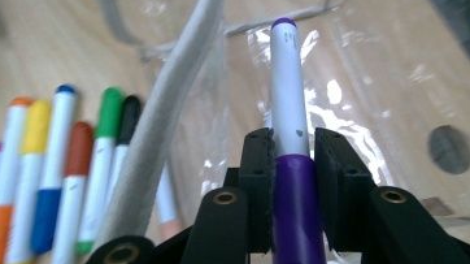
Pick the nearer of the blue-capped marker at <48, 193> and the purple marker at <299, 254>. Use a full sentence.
Out of the blue-capped marker at <48, 193> and the purple marker at <299, 254>, closest to the camera is the purple marker.
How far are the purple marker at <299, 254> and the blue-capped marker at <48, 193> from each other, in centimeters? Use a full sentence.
The distance from the purple marker at <299, 254> to the blue-capped marker at <48, 193> is 22.5 centimeters.
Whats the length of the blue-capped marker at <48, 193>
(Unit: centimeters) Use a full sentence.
Measured end to end, the blue-capped marker at <48, 193> is approximately 13.5 centimeters.
